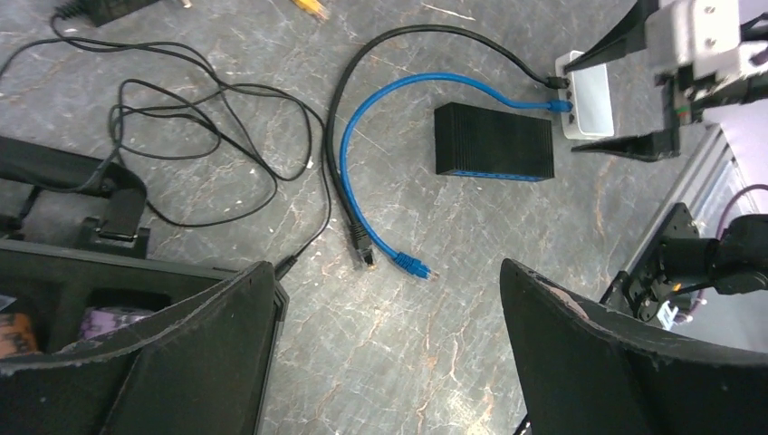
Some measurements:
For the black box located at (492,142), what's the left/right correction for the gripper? Right by 0.105 m.
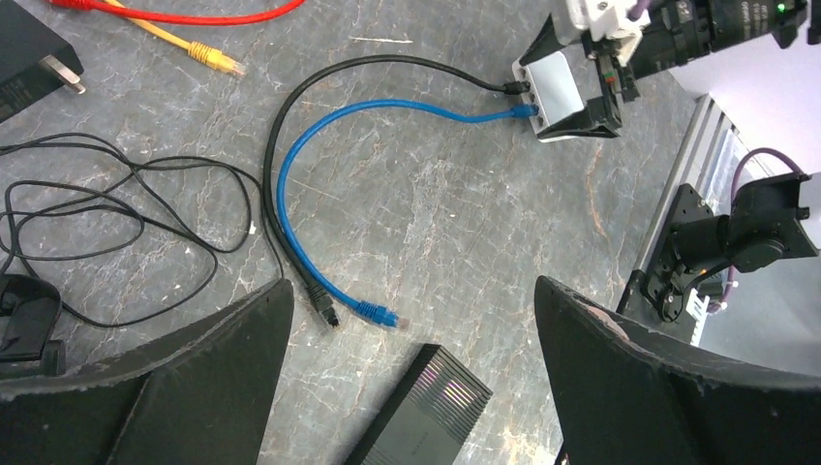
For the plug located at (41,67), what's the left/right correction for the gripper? Left by 0.235 m.
